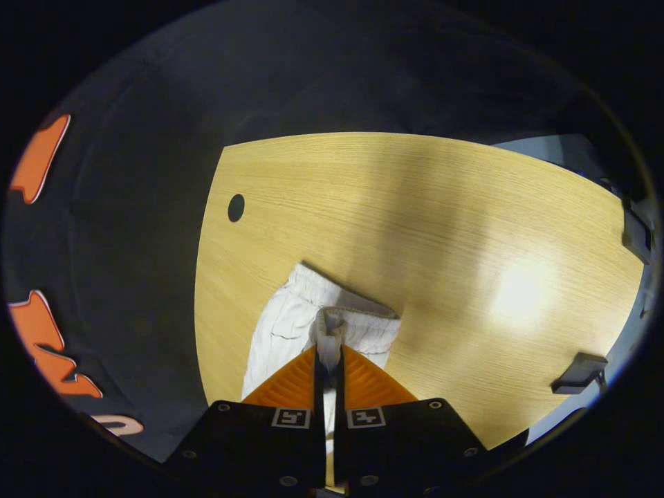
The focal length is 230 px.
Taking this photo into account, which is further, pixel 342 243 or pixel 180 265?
pixel 180 265

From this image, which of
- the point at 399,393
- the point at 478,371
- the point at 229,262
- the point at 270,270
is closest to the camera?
the point at 399,393

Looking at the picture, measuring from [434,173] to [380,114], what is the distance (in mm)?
483

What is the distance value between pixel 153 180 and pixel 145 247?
0.149 meters

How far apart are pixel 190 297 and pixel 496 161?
62.6cm

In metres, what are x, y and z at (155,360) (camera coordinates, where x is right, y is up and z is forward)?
(-0.437, -0.313, 0.349)

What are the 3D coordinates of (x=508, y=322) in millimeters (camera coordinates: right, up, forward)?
(160, -73, 142)

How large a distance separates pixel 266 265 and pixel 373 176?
19.8cm

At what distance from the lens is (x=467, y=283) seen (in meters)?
0.169

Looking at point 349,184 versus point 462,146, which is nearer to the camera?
point 462,146

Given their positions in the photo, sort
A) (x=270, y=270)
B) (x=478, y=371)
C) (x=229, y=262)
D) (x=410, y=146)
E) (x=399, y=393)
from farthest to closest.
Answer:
1. (x=229, y=262)
2. (x=270, y=270)
3. (x=410, y=146)
4. (x=478, y=371)
5. (x=399, y=393)

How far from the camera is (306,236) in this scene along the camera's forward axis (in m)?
0.269

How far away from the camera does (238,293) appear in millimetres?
343

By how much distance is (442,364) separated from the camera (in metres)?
0.170

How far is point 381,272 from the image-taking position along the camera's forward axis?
215 mm

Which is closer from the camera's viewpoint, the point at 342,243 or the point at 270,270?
the point at 342,243

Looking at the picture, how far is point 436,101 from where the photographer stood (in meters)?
0.491

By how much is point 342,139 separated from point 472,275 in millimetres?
231

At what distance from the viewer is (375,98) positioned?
1.510 ft

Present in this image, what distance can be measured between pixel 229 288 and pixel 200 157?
1.062ft

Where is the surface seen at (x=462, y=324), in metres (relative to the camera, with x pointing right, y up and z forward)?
(0.120, -0.077, 0.167)

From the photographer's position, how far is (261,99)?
36.8 cm

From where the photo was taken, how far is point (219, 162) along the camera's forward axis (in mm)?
427
